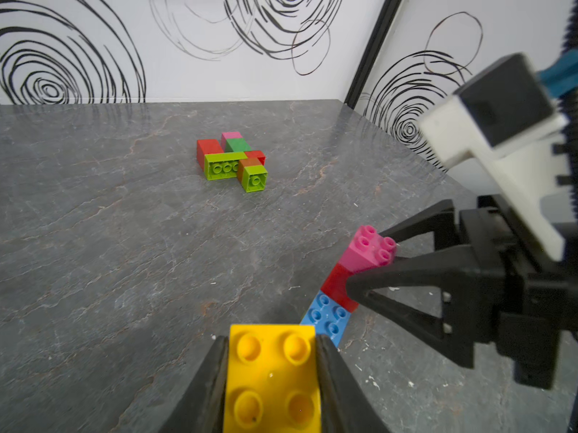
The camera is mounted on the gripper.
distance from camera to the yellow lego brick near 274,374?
Its depth is about 8.4 centimetres.
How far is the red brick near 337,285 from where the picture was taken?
Depth: 20.6 centimetres.
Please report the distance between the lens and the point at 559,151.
11.8 centimetres or so.
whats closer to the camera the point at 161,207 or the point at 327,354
the point at 327,354
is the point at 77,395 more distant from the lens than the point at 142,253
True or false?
false
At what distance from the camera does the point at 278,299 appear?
Approximately 26.7 centimetres.
